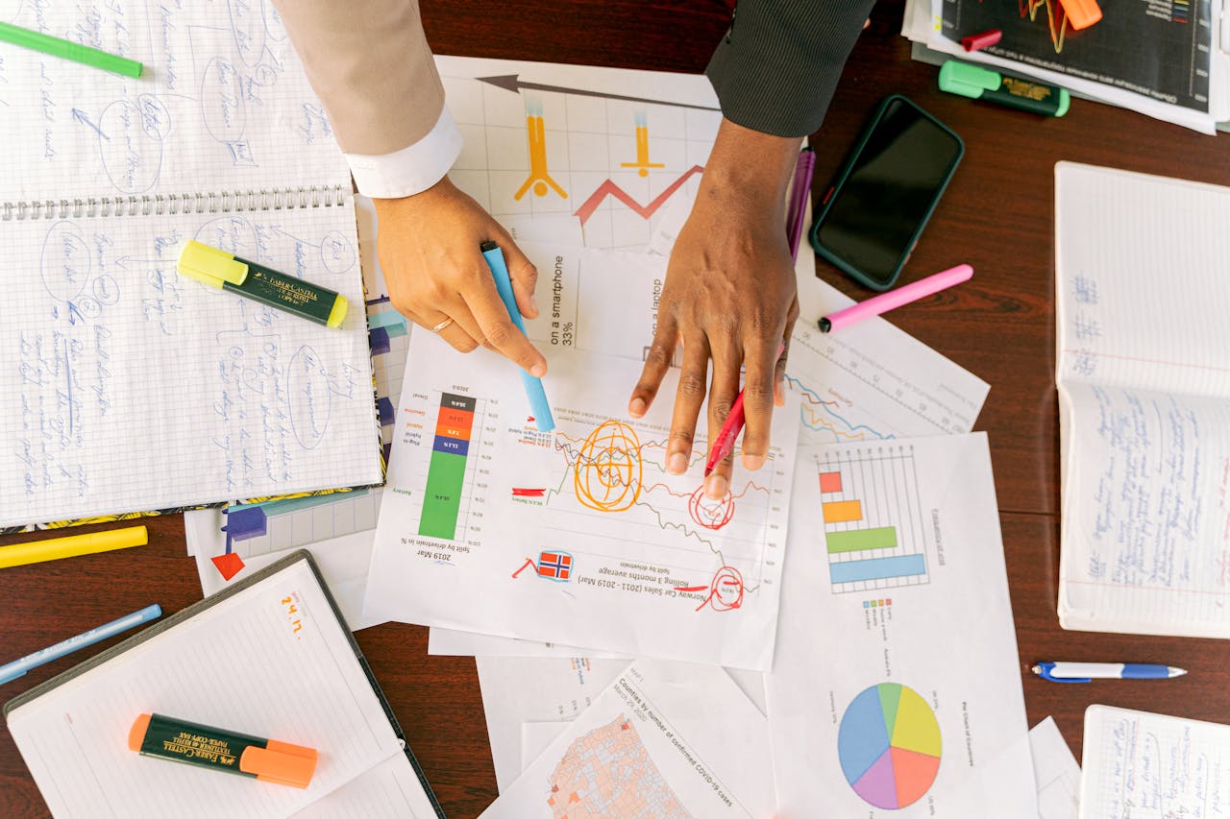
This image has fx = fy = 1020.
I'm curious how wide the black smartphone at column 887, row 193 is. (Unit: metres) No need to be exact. 0.08 m
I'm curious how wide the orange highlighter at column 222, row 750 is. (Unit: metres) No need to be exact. 0.03 m
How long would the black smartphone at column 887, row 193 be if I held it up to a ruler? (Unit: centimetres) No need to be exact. 14 cm
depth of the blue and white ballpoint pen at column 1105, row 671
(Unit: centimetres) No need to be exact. 80 cm
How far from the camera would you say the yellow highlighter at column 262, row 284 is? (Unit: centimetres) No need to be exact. 74 cm
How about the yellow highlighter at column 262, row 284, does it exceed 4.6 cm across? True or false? false
